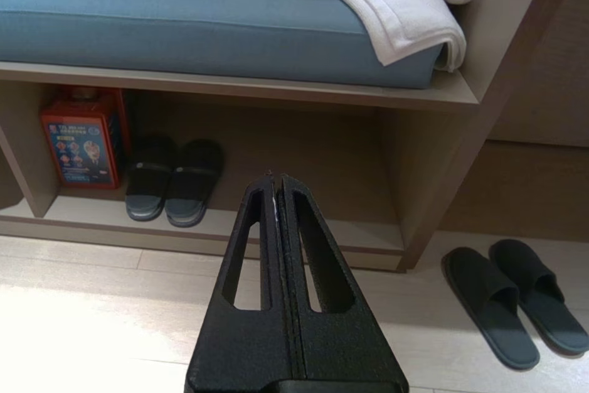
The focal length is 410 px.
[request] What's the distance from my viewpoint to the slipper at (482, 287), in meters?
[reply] 0.824 m
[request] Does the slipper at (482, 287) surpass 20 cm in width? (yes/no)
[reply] no
